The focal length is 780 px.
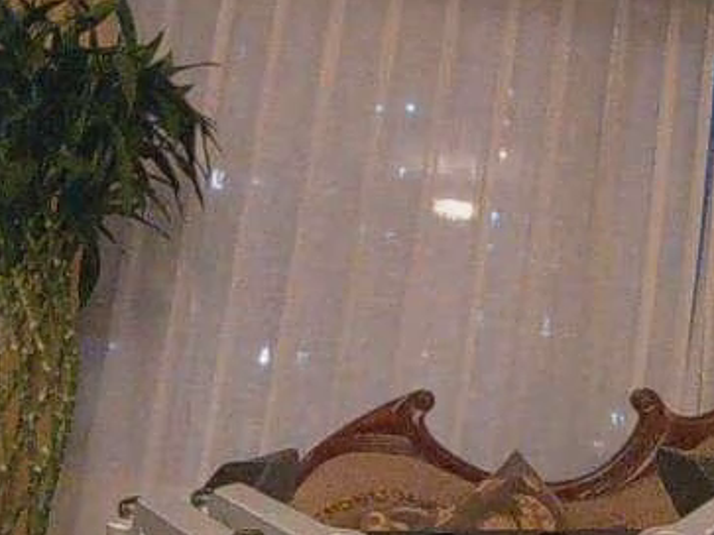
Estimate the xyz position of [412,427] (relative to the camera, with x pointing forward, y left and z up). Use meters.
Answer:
(1.944, -0.141, -0.404)

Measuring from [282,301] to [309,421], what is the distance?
404mm

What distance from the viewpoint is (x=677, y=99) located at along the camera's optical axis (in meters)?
2.567

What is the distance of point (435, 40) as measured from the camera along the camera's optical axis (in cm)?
264.5

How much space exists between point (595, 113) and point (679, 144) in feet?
1.014

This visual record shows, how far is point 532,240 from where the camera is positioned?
255.1cm

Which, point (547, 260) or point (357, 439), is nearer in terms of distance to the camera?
point (357, 439)

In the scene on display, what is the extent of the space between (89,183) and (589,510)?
4.655ft

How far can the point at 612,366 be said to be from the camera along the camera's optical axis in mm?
2498

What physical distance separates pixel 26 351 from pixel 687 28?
227.4cm

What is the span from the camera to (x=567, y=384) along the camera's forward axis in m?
2.506

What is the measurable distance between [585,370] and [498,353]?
29.4 cm

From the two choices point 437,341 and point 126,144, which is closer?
point 126,144

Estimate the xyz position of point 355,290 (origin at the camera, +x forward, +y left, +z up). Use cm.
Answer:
(258.6, 0.2, -7.6)

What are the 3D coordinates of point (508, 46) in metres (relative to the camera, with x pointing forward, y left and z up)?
(2.623, -0.519, 0.755)

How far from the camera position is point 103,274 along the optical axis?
2.646 metres

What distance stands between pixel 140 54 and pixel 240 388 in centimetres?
115.4

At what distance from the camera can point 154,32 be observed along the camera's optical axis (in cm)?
267.0

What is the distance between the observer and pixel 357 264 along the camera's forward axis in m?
2.594

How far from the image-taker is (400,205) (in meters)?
2.599

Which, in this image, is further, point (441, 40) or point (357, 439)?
point (441, 40)
